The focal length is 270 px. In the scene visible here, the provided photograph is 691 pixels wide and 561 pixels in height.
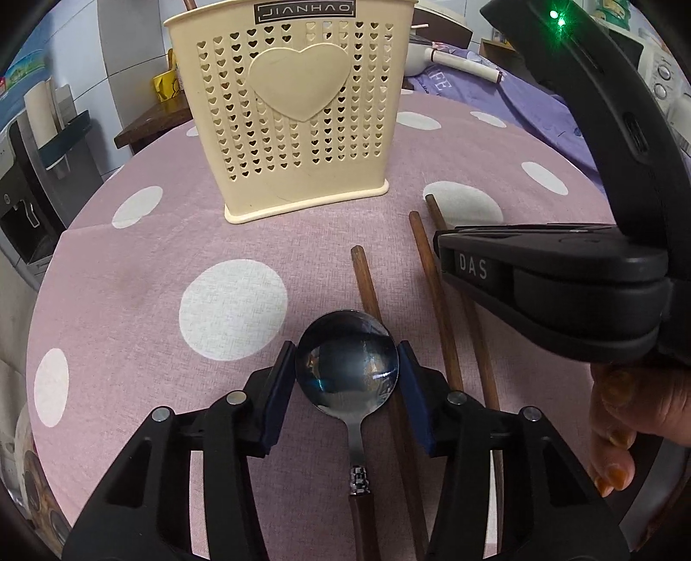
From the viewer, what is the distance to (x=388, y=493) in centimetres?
8.7

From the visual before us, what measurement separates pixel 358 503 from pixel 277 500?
3.6cm

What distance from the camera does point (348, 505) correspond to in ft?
0.273

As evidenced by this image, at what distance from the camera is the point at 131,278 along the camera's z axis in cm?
15.4

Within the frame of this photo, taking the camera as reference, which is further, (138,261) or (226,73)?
(138,261)

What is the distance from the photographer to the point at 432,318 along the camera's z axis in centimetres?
14.0

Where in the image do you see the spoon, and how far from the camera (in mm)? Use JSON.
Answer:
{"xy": [345, 371], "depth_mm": 100}

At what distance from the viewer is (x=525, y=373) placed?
117 mm

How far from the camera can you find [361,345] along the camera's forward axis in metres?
0.104

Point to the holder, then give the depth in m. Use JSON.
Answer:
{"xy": [298, 108], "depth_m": 0.130}

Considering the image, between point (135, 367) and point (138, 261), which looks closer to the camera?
point (135, 367)

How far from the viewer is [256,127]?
0.133 meters

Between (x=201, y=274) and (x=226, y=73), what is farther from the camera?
(x=201, y=274)

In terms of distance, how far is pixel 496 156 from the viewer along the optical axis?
0.268 m

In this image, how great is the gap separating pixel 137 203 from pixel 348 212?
23.0cm

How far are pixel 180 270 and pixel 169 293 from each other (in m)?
0.019

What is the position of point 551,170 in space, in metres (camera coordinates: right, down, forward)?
(0.291, -0.152, 0.267)

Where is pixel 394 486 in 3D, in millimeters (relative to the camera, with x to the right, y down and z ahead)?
(21, 92, 89)

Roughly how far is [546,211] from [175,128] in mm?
561
